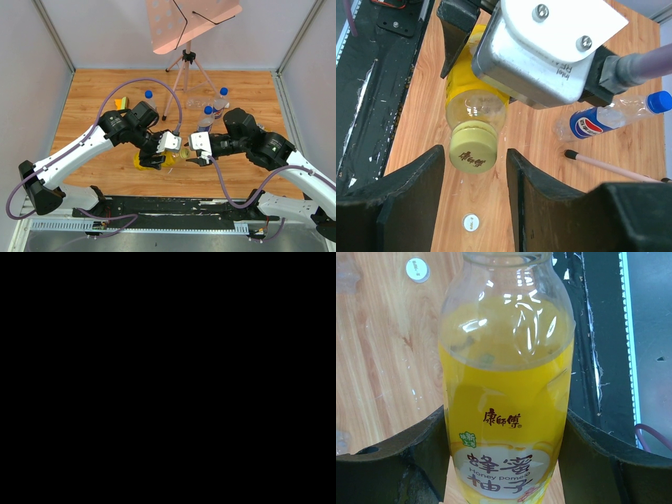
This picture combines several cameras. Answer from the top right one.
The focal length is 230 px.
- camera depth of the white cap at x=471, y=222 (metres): 0.40
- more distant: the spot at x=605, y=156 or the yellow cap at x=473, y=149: spot at x=605, y=156
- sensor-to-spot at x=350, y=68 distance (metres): 0.37
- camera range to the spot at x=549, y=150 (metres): 0.52
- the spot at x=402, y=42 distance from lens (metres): 0.42
